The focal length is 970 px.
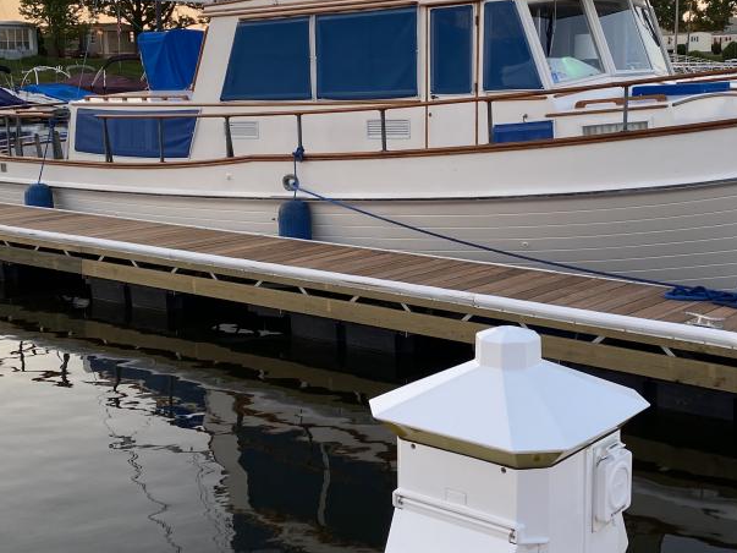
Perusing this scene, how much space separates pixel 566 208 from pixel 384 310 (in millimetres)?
1792

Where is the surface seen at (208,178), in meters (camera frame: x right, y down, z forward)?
(-1.79, -1.11, 11.00)

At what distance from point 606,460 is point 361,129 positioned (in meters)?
8.22

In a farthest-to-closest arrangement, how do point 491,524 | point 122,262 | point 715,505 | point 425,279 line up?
1. point 122,262
2. point 425,279
3. point 715,505
4. point 491,524

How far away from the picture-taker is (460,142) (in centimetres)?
929

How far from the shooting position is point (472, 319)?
25.4 ft

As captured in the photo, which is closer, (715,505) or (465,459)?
(465,459)

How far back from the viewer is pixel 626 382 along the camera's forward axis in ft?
25.0

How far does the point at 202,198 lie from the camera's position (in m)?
11.2

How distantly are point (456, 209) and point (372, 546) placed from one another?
154 inches

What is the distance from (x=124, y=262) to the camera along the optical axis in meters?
10.5

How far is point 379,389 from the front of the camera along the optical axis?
339 inches

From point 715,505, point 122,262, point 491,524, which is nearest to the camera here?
point 491,524

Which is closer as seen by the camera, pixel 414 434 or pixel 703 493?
pixel 414 434

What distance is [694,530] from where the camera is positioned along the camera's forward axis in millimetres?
5901

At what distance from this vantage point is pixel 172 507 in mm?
6436

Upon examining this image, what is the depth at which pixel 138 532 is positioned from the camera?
608 centimetres

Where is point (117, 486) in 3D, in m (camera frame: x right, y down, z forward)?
(-1.70, 1.42, 6.78)

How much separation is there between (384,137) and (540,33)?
5.88ft

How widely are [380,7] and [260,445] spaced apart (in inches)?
186

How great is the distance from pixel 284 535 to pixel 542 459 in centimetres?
457

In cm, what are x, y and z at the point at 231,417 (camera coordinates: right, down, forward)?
(-112, 115, 809)
